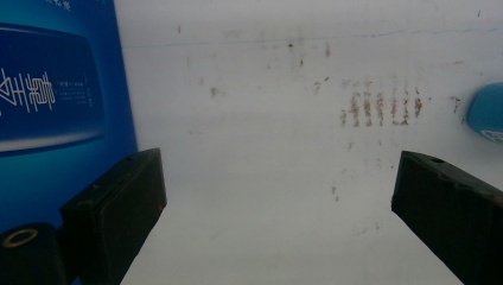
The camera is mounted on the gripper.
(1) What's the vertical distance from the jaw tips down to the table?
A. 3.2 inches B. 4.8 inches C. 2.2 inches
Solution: B
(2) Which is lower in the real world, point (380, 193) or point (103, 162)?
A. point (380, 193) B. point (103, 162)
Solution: A
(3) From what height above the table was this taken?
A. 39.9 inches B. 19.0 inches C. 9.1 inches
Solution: C
